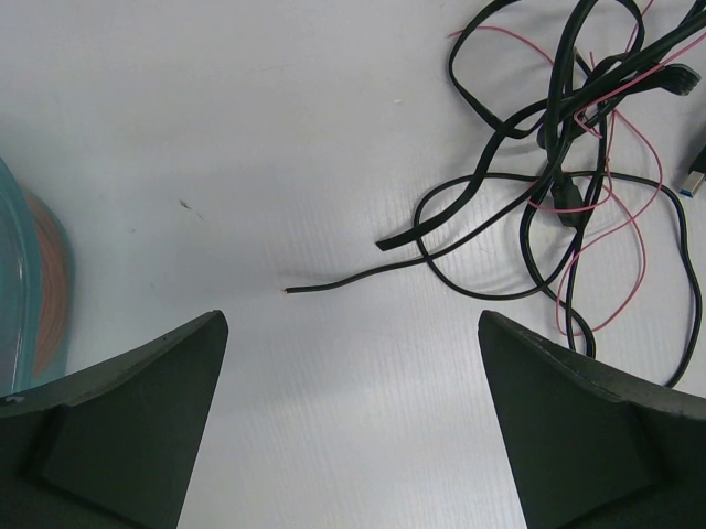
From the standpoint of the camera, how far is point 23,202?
0.555 ft

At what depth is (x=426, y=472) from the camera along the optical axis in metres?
0.27

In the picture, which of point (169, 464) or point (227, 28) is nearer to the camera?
point (169, 464)

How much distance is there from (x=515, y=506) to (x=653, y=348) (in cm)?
13.2

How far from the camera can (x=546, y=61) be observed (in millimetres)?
246

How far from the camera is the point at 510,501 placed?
0.27 m

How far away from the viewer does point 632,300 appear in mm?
264

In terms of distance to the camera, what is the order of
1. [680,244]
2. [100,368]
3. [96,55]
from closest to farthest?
[100,368] < [96,55] < [680,244]

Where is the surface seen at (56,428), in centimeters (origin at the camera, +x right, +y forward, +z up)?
(-4.7, 6.7, -2.4)

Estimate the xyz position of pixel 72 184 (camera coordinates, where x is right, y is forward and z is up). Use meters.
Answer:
(-0.160, 0.242, 0.049)

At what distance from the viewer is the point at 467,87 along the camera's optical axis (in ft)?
0.81

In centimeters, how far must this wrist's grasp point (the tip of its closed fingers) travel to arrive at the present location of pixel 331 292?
10.7

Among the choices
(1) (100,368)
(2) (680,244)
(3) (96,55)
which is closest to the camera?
(1) (100,368)

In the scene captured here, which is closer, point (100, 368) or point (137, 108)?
point (100, 368)

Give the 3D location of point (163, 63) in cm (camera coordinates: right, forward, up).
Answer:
(-10.6, 23.8, 11.5)

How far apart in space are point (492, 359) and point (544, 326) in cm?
14.6

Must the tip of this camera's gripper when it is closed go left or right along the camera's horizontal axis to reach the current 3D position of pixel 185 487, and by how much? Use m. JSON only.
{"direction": "left", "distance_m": 0.044}

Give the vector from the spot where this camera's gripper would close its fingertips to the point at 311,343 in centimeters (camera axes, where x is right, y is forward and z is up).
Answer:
(-2.4, 10.9, -2.6)

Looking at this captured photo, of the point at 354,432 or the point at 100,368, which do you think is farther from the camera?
the point at 354,432

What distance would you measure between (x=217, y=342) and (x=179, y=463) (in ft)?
0.13

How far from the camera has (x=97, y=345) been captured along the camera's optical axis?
253 mm

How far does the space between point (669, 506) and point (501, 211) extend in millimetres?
208

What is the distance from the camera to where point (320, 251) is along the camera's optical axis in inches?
9.94

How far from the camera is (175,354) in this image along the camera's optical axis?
10.9 cm

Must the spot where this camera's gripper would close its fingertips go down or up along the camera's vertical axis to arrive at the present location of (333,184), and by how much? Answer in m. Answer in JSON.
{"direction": "up", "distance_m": 0.067}

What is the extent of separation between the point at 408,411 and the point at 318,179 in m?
0.15

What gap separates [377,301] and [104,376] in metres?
0.18
